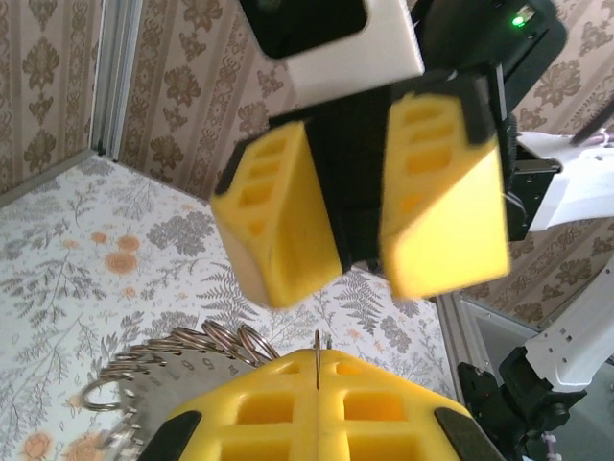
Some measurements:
Prompt: How far from the camera would you say the spot at pixel (424,345) is?
Response: 634 mm

Prompt: How far from the camera would you say the spot at pixel (510,379) is?
Response: 503 mm

Prompt: How far from the camera would you say the spot at pixel (475,316) is?
Response: 771 mm

Prompt: How far from the camera would you say the spot at pixel (523,88) is?
Response: 208 mm

Prompt: How far from the camera would you say the spot at pixel (548,15) is?
Response: 178 mm

Prompt: How far from the camera would you say the spot at pixel (93,358) is?
Response: 394 mm

Prompt: How far is the spot at pixel (559,254) from me, looking through this camera?
Response: 743 mm

